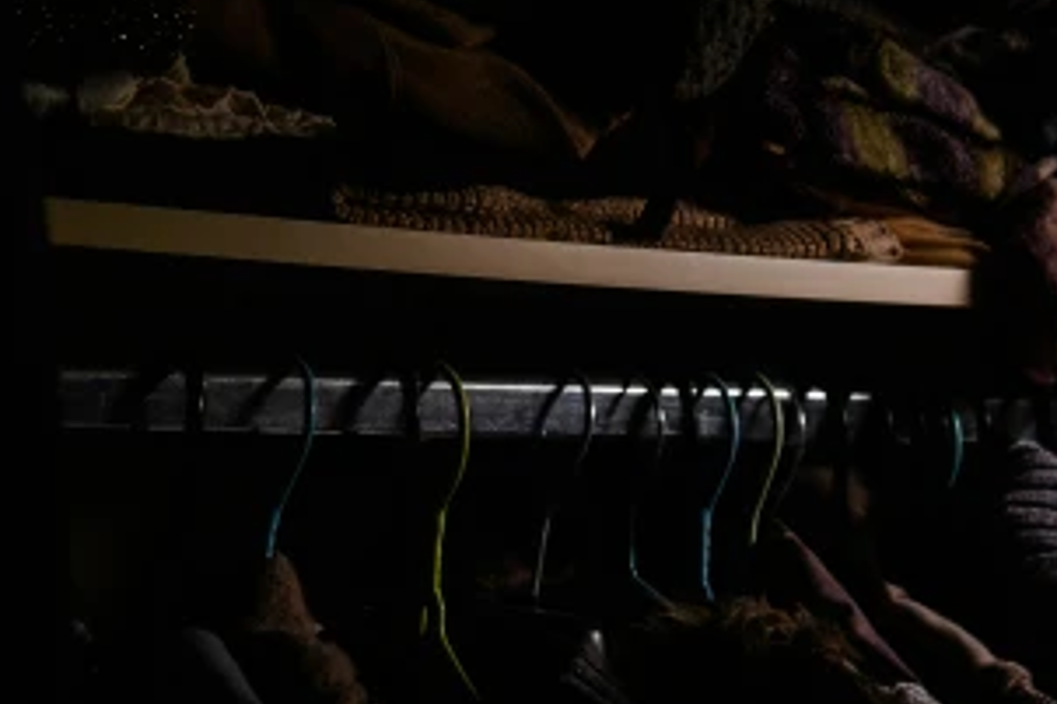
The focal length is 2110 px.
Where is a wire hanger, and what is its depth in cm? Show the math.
Pixel: (439, 537)
Edges: (456, 373), (470, 695)
Apparent size = √((470 − 456)² + (695 − 373)²) = 322 px
Real size ≈ 15.0 cm
Distance from the camera = focal length × real size ÷ apparent size = 2110 × 15.0 ÷ 322 = 98.3 cm
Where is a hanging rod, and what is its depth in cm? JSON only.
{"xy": [617, 411], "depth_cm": 105.7}
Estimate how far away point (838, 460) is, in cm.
113.4
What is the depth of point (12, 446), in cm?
59.1
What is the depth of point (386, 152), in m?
0.938
